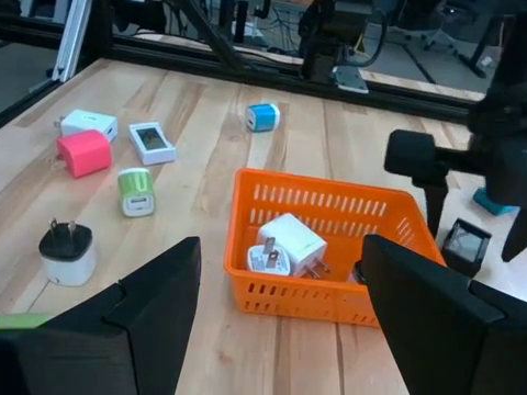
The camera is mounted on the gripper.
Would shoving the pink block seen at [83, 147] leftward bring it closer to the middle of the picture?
No
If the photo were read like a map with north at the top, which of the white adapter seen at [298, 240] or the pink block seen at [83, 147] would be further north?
The pink block
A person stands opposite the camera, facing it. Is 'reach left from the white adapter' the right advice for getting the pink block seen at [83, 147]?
No
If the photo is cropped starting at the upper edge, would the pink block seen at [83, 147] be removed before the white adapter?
Yes
